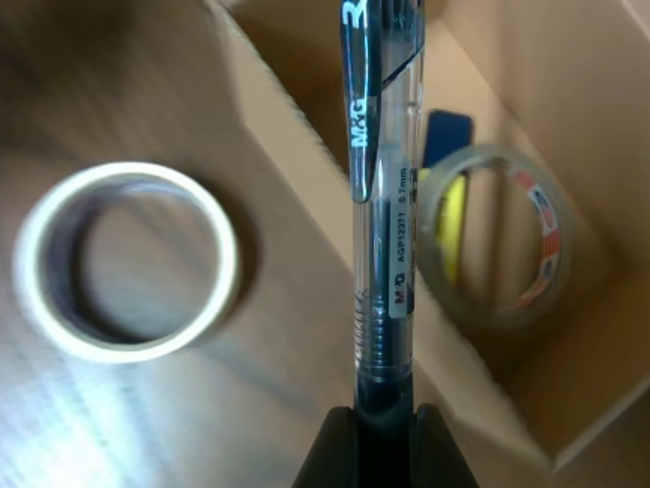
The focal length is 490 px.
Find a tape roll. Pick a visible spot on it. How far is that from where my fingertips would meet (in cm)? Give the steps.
Where the fingertips would meet: pixel (377, 447), depth ≈ 9.5 cm
Tape roll: pixel (530, 177), depth ≈ 27.0 cm
Ahead = object depth - fingertip depth = 27.0 - 9.5 = 17.5 cm
Right of the fingertips ≈ 8.5 cm
Down from the fingertips ≈ -8.5 cm
Total distance = √(ahead² + right² + down²) = √(17.5² + 8.5² + (-8.5)²) = 21.2 cm
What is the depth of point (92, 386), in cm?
23.1
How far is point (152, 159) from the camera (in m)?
0.25
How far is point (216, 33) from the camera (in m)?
0.26
